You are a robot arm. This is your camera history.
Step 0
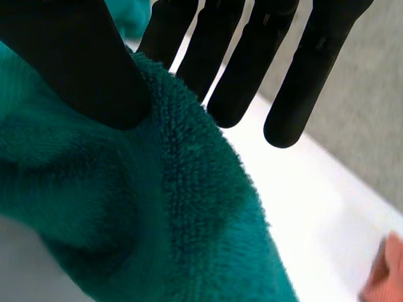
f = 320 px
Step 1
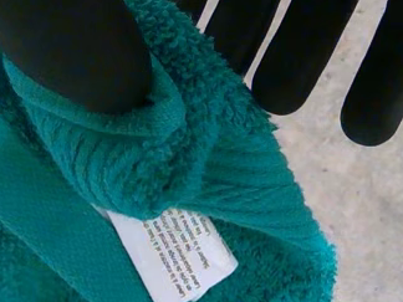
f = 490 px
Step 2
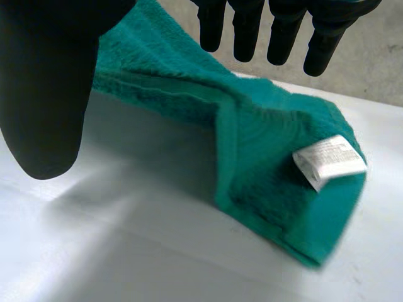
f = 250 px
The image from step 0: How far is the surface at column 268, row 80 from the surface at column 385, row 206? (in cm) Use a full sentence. A string stretched from the surface at column 268, row 80 to the surface at column 385, row 206 would measure 29.3cm.
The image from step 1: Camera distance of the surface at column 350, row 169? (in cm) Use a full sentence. The surface at column 350, row 169 is at a depth of 62.7cm.
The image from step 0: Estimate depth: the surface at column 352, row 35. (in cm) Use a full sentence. The distance between the lens and the surface at column 352, row 35 is 52.8cm.
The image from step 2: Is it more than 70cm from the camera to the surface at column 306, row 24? no
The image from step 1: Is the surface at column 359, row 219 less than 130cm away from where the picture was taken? yes
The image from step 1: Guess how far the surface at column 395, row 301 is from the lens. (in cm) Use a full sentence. The surface at column 395, row 301 has a depth from the camera of 63.1cm.
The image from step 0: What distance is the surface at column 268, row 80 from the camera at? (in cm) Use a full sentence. Seen from the camera, the surface at column 268, row 80 lies at a depth of 60.8cm.
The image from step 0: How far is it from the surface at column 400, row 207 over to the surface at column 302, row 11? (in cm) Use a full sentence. The segment joining the surface at column 400, row 207 and the surface at column 302, row 11 has a length of 37.9cm.
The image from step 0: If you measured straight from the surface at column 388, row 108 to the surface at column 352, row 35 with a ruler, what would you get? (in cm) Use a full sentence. Between the surface at column 388, row 108 and the surface at column 352, row 35, the distance is 13.5cm.
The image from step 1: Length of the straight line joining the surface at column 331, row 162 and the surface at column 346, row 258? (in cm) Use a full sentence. Measured point to point, the surface at column 331, row 162 and the surface at column 346, row 258 are 12.9cm apart.
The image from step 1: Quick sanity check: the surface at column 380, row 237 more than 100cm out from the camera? no
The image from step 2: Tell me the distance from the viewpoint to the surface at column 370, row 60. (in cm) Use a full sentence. The range from the camera to the surface at column 370, row 60 is 50.0cm.
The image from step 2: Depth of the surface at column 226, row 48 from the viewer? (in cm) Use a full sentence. In camera coordinates, the surface at column 226, row 48 has a depth of 57.2cm.
